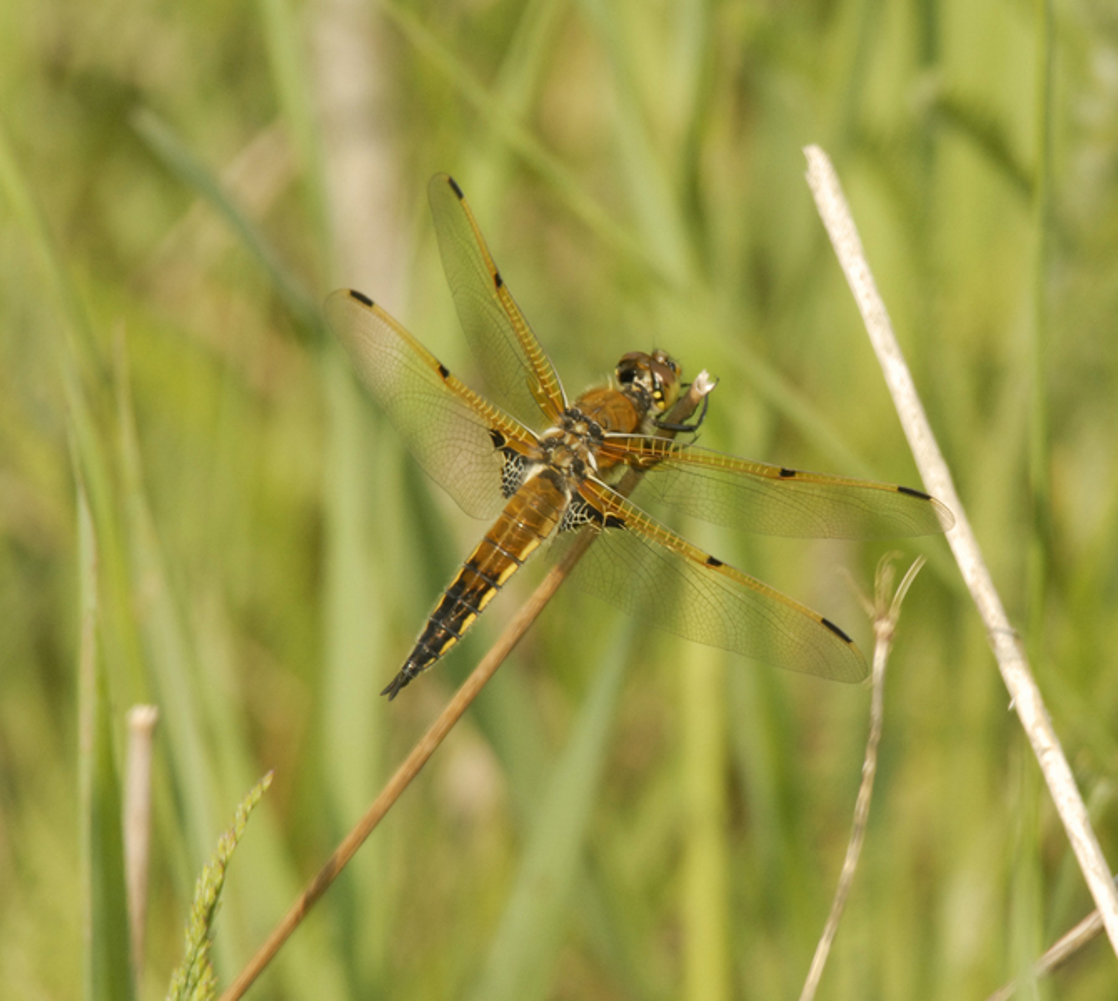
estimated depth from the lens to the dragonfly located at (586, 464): 18.3 cm
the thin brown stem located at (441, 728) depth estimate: 13.6 cm
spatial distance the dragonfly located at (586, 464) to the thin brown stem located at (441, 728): 5.4 cm
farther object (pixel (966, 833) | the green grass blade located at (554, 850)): Pixel (966, 833)
